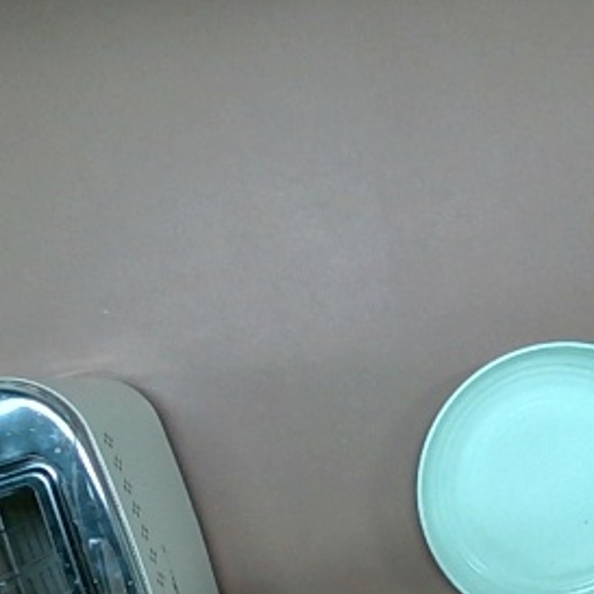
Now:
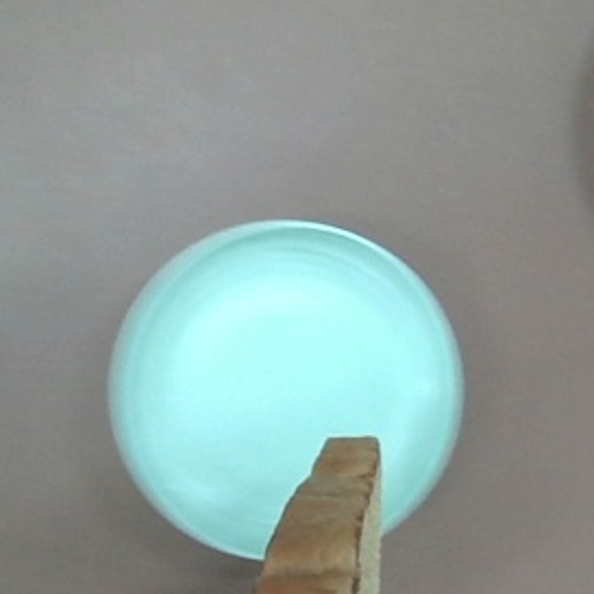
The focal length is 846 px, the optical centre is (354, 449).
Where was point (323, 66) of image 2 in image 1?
out of view
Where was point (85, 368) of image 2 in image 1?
[394, 437]
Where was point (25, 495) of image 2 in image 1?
[325, 531]
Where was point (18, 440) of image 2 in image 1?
[329, 486]
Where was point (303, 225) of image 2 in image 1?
out of view
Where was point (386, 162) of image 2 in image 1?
out of view
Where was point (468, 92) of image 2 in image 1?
out of view
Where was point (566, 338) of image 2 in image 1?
out of view
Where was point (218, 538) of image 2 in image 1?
out of view
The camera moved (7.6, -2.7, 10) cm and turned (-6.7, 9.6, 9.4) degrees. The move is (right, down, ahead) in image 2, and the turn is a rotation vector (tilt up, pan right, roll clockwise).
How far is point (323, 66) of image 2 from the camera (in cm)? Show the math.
Match in image 1: out of view, so can't triangulate
Depth by eye ≈ 48.0 cm
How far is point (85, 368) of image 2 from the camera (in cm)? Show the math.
Match in image 1: (394, 437)
Lens distortion: small
With the camera's turn undone = (394, 437) rotated by (6.7, -9.6, -9.4) degrees = (241, 343)
Disparity in x = 241 - 85 = 156 px
Pixels from centre = 241 - 354 = -113 px
Depth = (focal length × move right - pixels from centre × move ahead) / disparity = (846 × 7.6 - (-113) × 10) / 156 = (6429.6 - (-1130)) / 156 = 7559.6 / 156 = 48.5 cm
